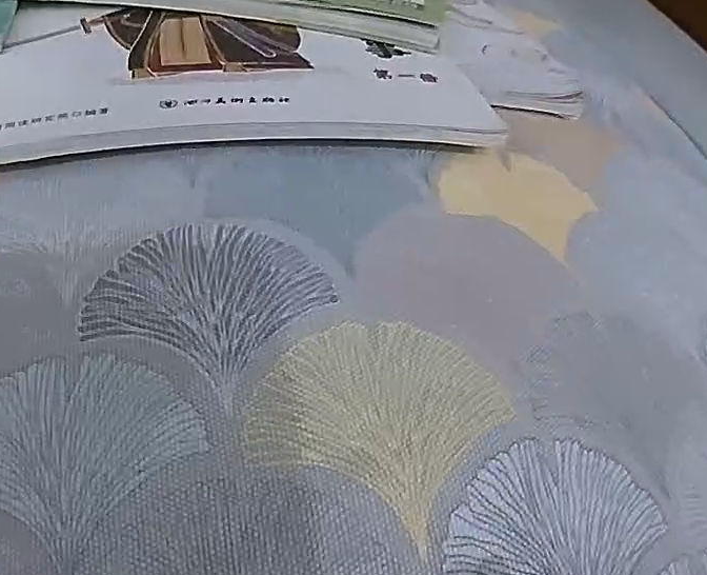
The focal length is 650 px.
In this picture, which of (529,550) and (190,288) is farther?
(190,288)

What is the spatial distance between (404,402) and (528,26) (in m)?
0.244

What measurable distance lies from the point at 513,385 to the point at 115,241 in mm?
102

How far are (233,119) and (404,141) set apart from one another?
54 mm

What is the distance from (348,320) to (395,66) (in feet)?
0.375

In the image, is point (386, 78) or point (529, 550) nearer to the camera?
point (529, 550)

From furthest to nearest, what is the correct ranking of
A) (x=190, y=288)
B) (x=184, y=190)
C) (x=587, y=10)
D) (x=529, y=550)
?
(x=587, y=10) > (x=184, y=190) > (x=190, y=288) > (x=529, y=550)

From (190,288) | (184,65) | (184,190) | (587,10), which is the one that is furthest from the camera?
(587,10)

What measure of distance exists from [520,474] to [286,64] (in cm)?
14.6

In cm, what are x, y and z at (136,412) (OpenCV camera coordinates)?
(-4.3, 2.5, 12.3)

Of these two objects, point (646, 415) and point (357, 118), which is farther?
point (357, 118)

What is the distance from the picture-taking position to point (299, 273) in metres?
0.156

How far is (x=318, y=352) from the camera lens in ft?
0.464

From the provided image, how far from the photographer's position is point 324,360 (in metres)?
0.140

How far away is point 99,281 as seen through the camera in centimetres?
14.4

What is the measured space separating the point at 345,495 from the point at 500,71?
0.639ft

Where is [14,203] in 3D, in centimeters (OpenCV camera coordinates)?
(-9.0, -2.5, 15.7)

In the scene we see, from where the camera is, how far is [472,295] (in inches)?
6.41

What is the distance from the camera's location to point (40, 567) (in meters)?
0.098

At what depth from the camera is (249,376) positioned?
0.134m

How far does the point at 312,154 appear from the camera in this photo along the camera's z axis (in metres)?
0.188

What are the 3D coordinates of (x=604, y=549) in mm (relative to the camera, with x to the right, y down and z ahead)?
(56, 52, 123)

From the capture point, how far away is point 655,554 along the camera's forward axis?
12.5 centimetres
